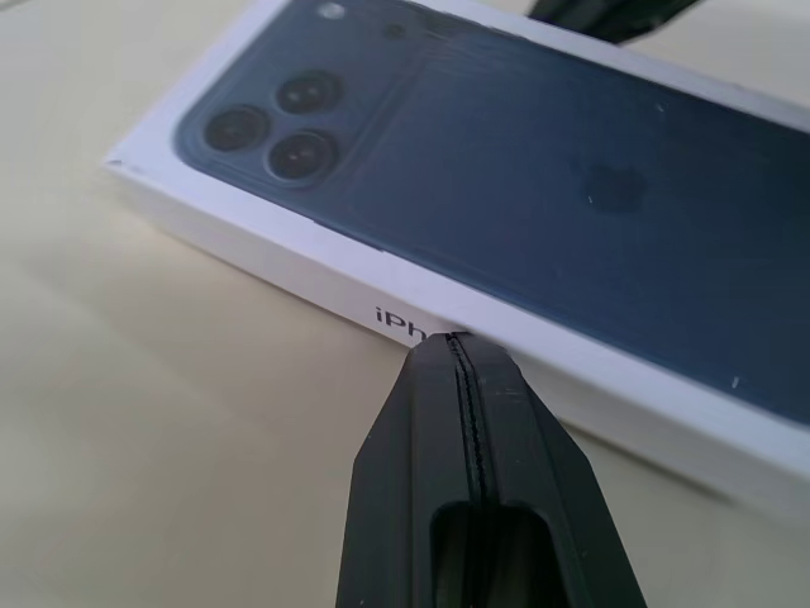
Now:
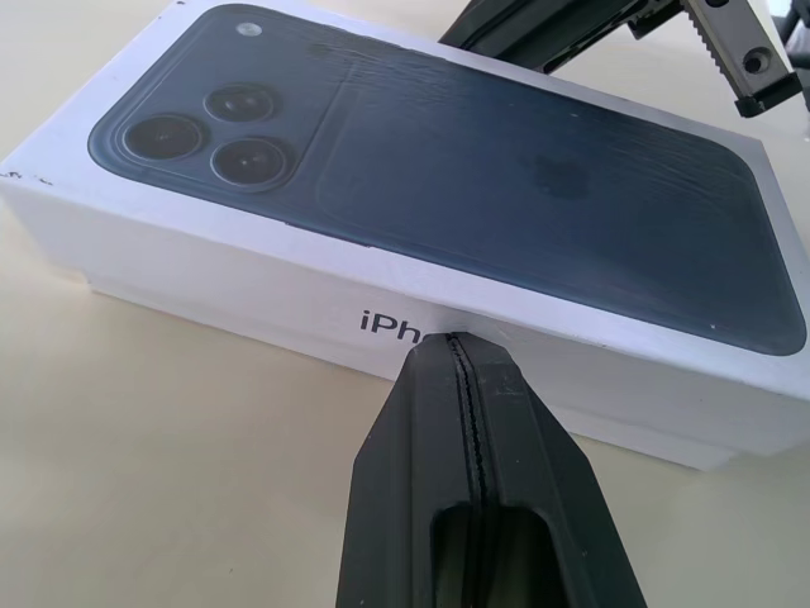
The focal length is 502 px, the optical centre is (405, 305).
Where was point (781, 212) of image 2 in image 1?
out of view
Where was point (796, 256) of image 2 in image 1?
out of view
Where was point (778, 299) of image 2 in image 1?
out of view
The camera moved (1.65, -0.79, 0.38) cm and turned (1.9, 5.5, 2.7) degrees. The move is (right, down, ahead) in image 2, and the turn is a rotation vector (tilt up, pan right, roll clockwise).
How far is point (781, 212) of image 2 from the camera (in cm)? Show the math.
Same point in image 1: out of view, so can't triangulate
Depth ≈ 13.0 cm
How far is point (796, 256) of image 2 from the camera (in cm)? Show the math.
Same point in image 1: out of view, so can't triangulate
Depth ≈ 12.0 cm
